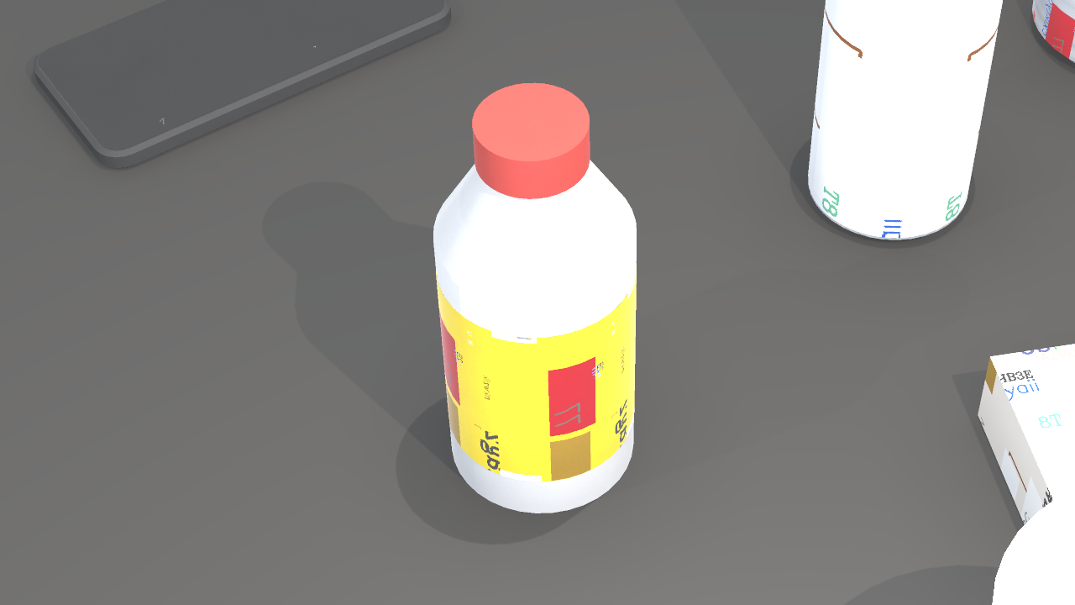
Operator: What distance separates the spot at pixel <166, 8> from the camera (cm)?
Robot: About 74.1 centimetres.
Operator: What depth would a depth sensor at the camera report for the bottle @ <537, 307> (cm)?
Robot: About 52.4 centimetres.
Operator: What's the distance to the spot at pixel <481, 350> from the camera position (cm)?
Robot: About 54.3 centimetres.
Operator: Tell me the distance between the camera and the spot at pixel <941, 9>. I need it in cm.
Robot: About 58.6 centimetres.
